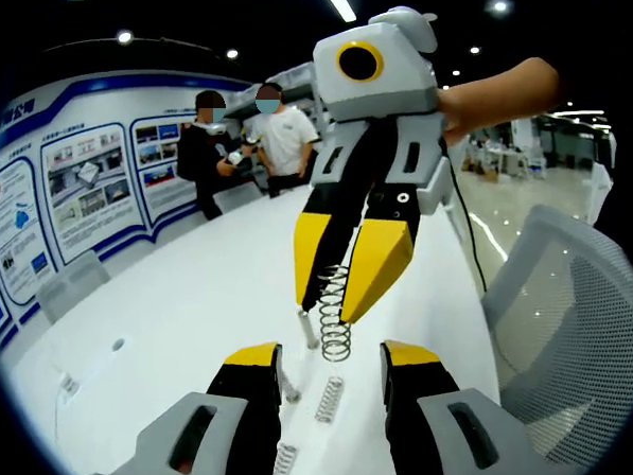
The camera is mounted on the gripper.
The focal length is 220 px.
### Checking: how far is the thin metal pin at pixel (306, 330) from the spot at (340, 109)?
Roughly 0.231 m

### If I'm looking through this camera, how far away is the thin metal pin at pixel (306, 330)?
Roughly 0.251 m

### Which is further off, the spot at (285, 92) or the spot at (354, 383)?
The spot at (285, 92)

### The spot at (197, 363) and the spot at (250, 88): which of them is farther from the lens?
The spot at (250, 88)

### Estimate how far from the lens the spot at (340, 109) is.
Roughly 0.138 m

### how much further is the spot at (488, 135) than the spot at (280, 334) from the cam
Roughly 3.735 m

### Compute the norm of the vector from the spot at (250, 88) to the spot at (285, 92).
Roughly 0.474 m

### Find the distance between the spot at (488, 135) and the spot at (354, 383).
Roughly 6.390 m

